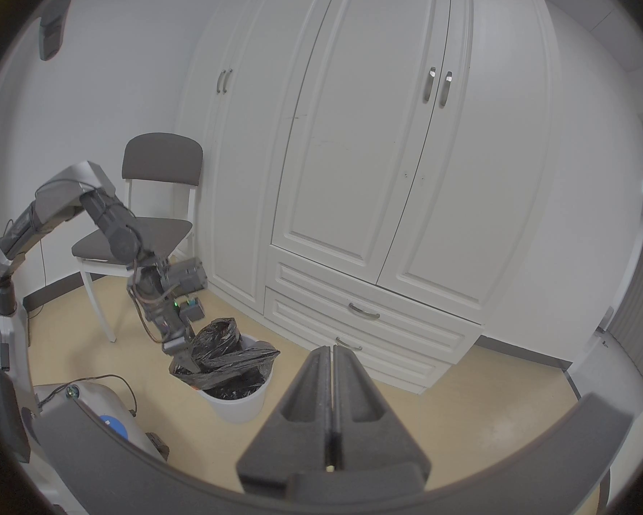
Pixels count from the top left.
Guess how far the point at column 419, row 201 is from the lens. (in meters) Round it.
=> 0.45
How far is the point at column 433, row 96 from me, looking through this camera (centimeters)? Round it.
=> 34
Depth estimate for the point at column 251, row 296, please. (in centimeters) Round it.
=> 83
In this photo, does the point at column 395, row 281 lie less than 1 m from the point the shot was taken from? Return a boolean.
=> true
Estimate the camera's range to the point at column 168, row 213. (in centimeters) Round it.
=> 94
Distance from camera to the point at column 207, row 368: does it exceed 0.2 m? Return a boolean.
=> true
